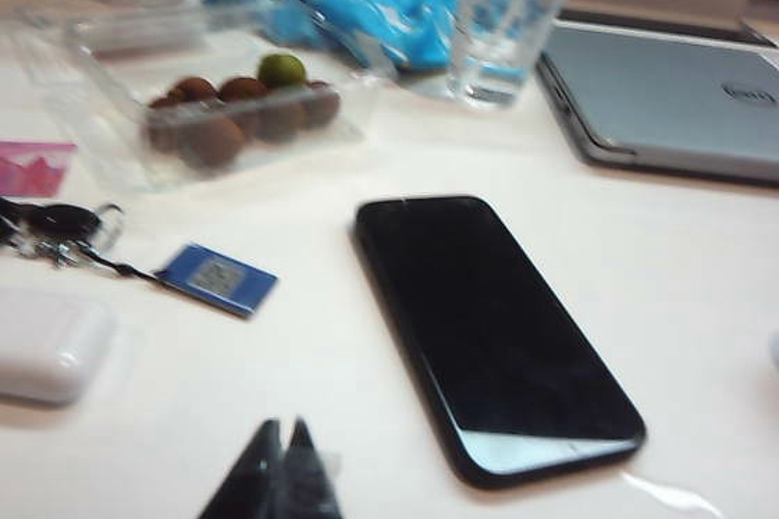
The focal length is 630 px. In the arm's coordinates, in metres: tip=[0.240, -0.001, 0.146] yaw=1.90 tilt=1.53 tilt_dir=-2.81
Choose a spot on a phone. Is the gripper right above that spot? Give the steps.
Phone: pixel (526, 405)
Where the gripper would land: below the picture
Offset right in the picture ~ 0.092 m
Offset up in the picture ~ 0.111 m
Picture right, in the arm's axes = (cos(yaw), sin(yaw)) = (cos(1.90), sin(1.90)) = (-0.323, 0.946)
Picture up, in the arm's axes = (-sin(yaw), cos(yaw)) = (-0.946, -0.323)
Move = offset right * picture right + offset up * picture up = 0.092 * (-0.323, 0.946) + 0.111 * (-0.946, -0.323) = (-0.135, 0.051) m
New position = tip + move = (0.240, -0.001) + (-0.135, 0.051) = (0.105, 0.050) m
Distance to move = sqrt((-0.135)**2 + 0.051**2) = 0.144 m
Lined up (within 0.02 m)? 0.144 >= 0.02, so no
